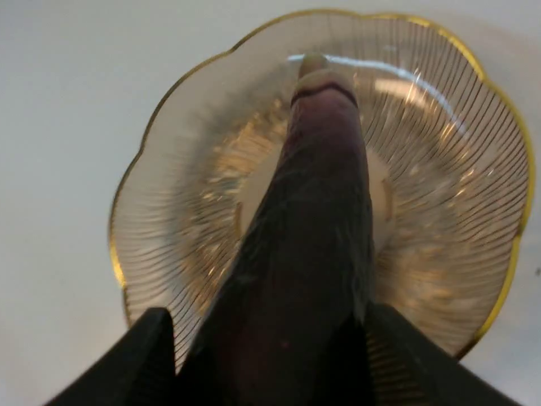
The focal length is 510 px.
What is the true 3D distance from the surface at (80,359) to the surface at (77,67) in centimetres? Answer: 22.6 centimetres
What is the distance between the camera and the surface at (146,43) in centimetres? Answer: 38.7 centimetres
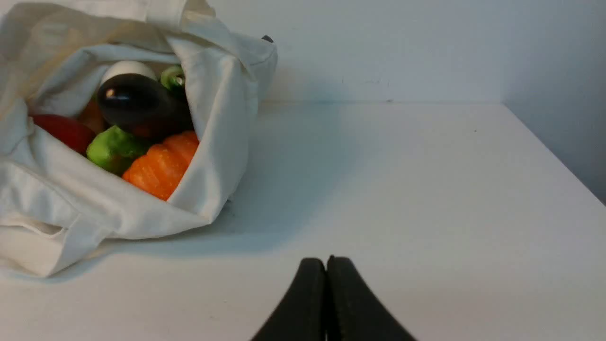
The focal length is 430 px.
What is the true 3D distance from the bag at pixel (222,142) to the surface at (357,193) in centimetres? Answer: 14.7 centimetres
What is the distance between the camera and the bag at pixel (222,142) in centimetres? Answer: 31.9 centimetres
